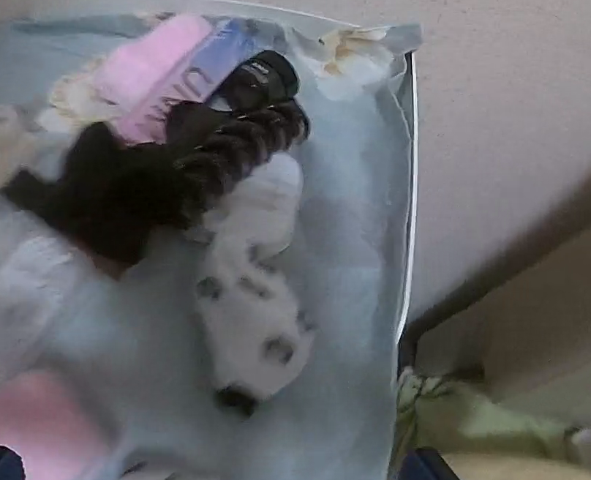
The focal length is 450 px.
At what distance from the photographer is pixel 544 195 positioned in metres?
0.335

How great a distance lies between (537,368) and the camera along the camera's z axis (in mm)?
349

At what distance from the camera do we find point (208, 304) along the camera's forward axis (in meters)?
0.202

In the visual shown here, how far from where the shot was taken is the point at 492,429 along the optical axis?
404 mm

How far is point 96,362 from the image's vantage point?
0.617 feet

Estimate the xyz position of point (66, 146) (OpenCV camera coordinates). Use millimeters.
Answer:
(-130, -59, 235)

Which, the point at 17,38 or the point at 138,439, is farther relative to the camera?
the point at 17,38

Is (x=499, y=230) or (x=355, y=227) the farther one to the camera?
(x=499, y=230)

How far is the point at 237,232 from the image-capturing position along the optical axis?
0.706ft

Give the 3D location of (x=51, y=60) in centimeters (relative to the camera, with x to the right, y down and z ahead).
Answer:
(-16.1, -13.4, 26.5)

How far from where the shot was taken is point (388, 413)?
19.6 centimetres

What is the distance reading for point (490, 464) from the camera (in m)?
0.358

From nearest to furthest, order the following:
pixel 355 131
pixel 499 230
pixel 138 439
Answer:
pixel 138 439 < pixel 355 131 < pixel 499 230

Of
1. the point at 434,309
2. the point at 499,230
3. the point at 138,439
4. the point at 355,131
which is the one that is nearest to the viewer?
the point at 138,439

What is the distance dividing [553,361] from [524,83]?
221 millimetres

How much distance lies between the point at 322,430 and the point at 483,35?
0.777 feet

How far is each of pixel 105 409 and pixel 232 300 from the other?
0.252 feet

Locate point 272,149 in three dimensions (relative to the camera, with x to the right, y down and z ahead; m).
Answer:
(-0.011, -0.046, 0.225)

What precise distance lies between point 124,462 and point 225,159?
147 millimetres

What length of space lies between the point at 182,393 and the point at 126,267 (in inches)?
2.60

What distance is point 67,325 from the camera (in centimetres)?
19.3

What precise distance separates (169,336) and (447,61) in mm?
231

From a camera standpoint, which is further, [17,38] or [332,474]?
[17,38]
